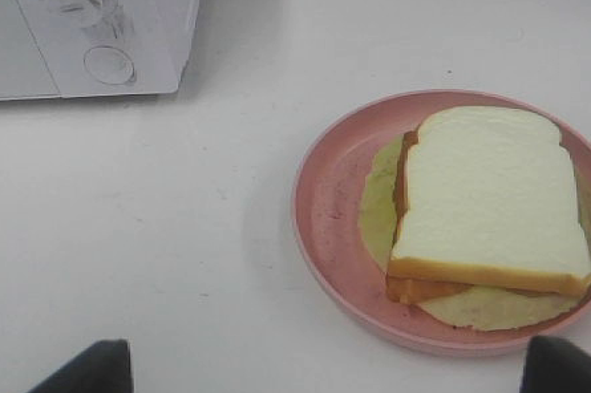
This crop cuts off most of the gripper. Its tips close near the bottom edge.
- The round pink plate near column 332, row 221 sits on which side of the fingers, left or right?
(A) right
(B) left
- A
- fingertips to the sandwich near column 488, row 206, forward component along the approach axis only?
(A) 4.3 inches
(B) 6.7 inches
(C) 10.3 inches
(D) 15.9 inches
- C
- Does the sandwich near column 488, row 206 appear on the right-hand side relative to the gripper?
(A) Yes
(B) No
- A
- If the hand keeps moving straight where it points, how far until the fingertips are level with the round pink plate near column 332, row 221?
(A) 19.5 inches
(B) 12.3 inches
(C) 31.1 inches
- B
